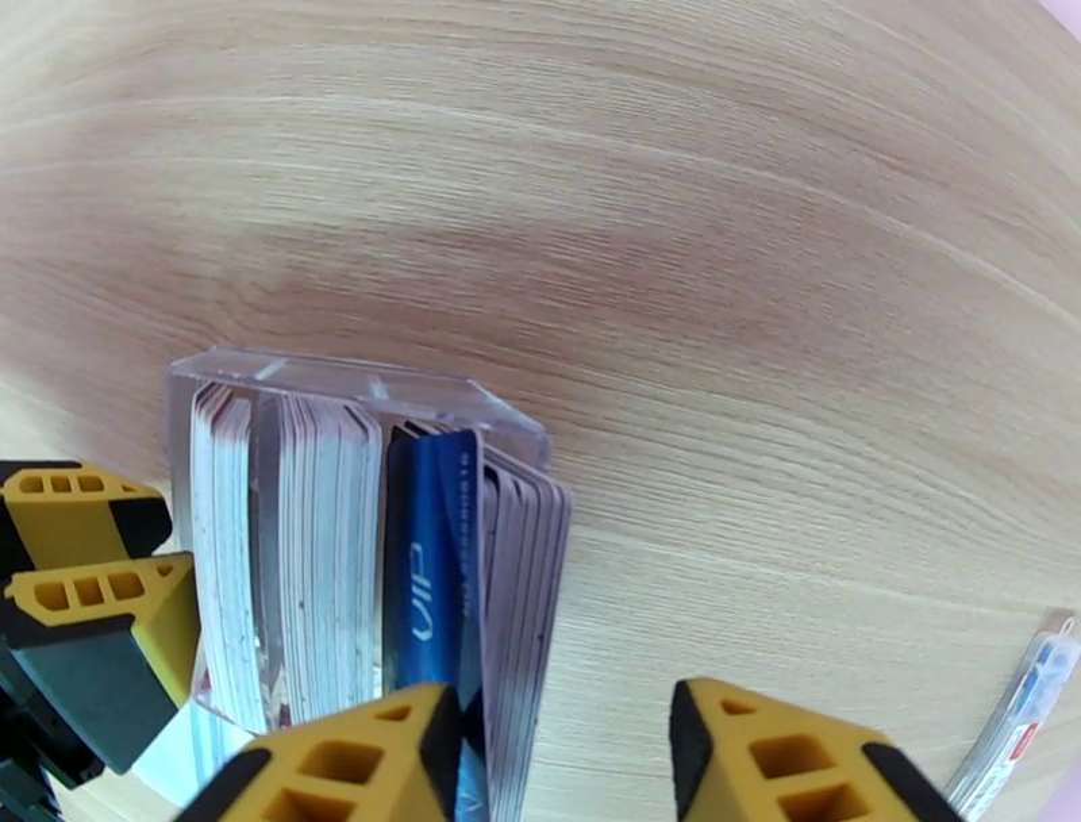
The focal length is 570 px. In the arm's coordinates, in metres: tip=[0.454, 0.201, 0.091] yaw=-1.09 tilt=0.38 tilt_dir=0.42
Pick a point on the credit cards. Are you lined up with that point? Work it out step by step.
Credit cards: pixel (326, 541)
Where the gripper would land: (560, 558)
Gap right in the picture ≈ -0.046 m
Gap up in the picture ≈ 0.026 m
Picture right, in the arm's axes = (cos(yaw), sin(yaw)) = (cos(-1.09), sin(-1.09)) = (0.462, -0.887)
Picture up, in the arm's axes = (-sin(yaw), cos(yaw)) = (0.887, 0.462)
Move = gap right × picture right + gap up × picture up = -0.046 × (0.462, -0.887) + 0.026 × (0.887, 0.462) = (0.002, 0.053) m
Goal = tip + move = (0.454, 0.201) + (0.002, 0.053) = (0.456, 0.254) m
Distance to move = √(0.002² + 0.053²) = 0.053 m
Lined up (within 0.02 m)? 0.053 ≥ 0.02, so no
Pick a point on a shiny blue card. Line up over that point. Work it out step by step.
Shiny blue card: pixel (430, 569)
Where the gripper would land: (560, 558)
Gap right in the picture ≈ -0.024 m
Gap up in the picture ≈ 0.023 m
Picture right, in the arm's axes = (cos(yaw), sin(yaw)) = (cos(-1.09), sin(-1.09)) = (0.462, -0.887)
Picture up, in the arm's axes = (-sin(yaw), cos(yaw)) = (0.887, 0.462)
Move = gap right × picture right + gap up × picture up = -0.024 × (0.462, -0.887) + 0.023 × (0.887, 0.462) = (0.009, 0.032) m
Goal = tip + move = (0.454, 0.201) + (0.009, 0.032) = (0.463, 0.233) m
Distance to move = √(0.009² + 0.032²) = 0.033 m
Lined up before the move (within 0.02 m)? 0.033 ≥ 0.02, so no
